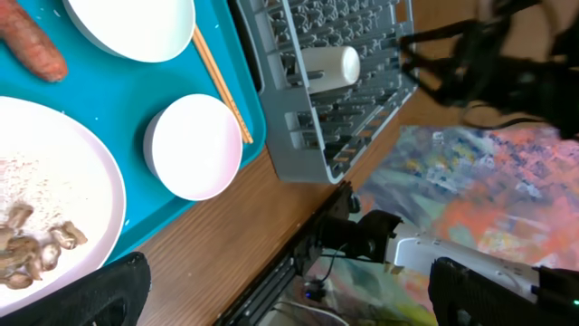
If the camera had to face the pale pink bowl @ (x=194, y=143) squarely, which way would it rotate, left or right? Left
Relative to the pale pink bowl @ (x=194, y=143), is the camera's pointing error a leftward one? No
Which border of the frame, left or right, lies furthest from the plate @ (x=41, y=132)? Right
